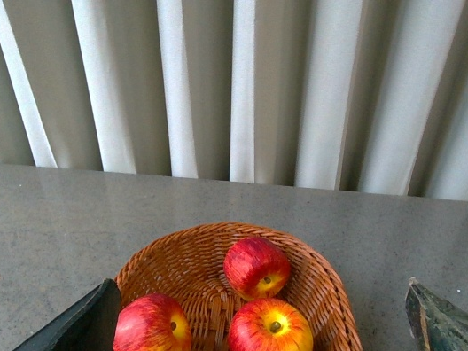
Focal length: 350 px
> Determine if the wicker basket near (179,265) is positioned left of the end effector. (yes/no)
yes
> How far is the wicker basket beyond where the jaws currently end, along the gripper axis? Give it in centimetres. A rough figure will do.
27
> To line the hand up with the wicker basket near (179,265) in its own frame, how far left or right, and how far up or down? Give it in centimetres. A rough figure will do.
left 7 / down 20
